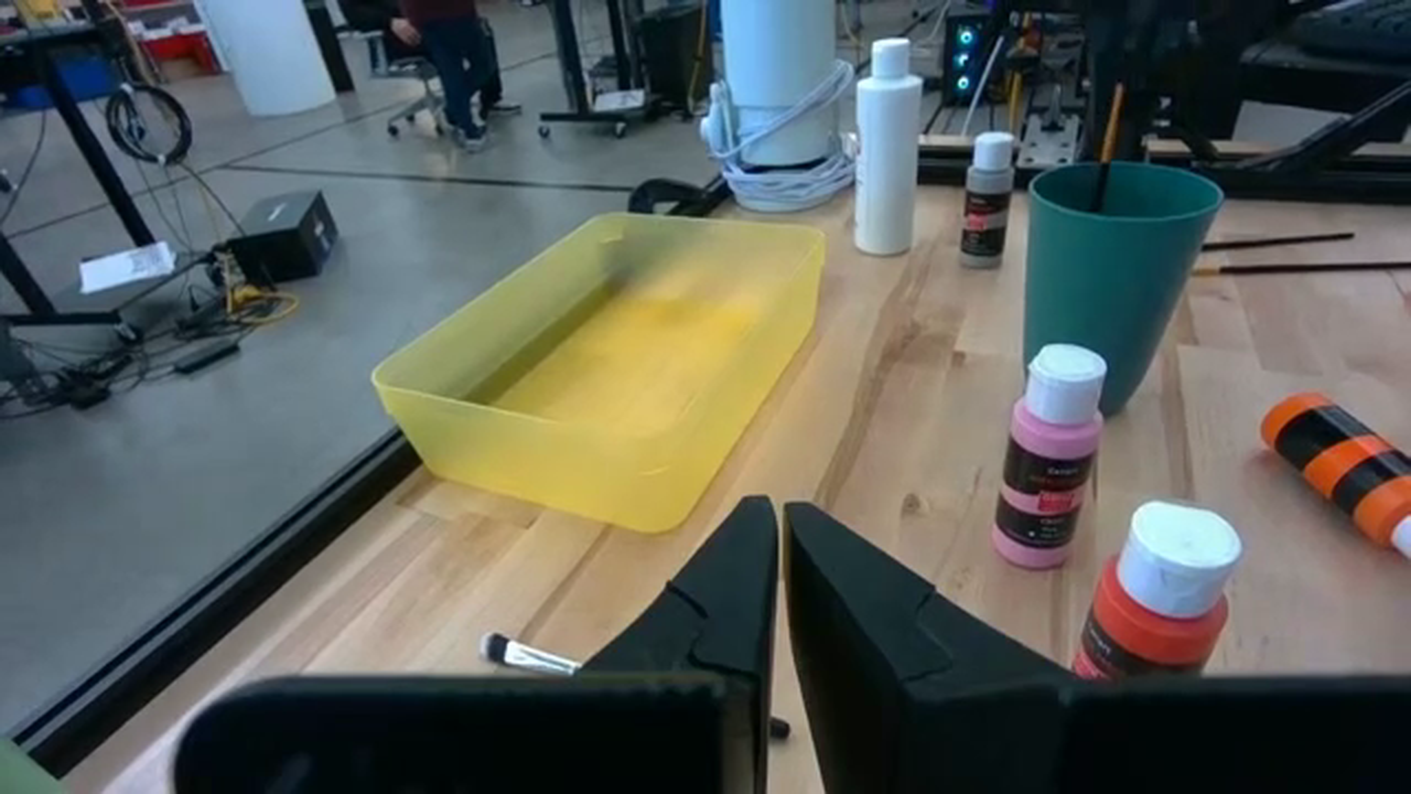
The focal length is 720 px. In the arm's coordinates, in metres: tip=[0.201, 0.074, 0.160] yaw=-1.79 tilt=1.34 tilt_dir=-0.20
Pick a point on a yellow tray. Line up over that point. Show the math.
Yellow tray: pixel (569, 400)
Going straight down, the gripper lands: below the image
Gap right in the image ≈ -0.121 m
Gap up in the image ≈ 0.308 m
Image right, in the arm's axes = (cos(yaw), sin(yaw)) = (cos(-1.79), sin(-1.79)) = (-0.217, -0.976)
Image up, in the arm's axes = (-sin(yaw), cos(yaw)) = (0.976, -0.217)
Move = gap right × image right + gap up × image up = -0.121 × (-0.217, -0.976) + 0.308 × (0.976, -0.217) = (0.327, 0.051) m
Goal = tip + move = (0.201, 0.074) + (0.327, 0.051) = (0.528, 0.125) m
Distance to move = √(0.327² + 0.051²) = 0.331 m
Lined up before the move (within 0.02 m)? 0.331 ≥ 0.02, so no
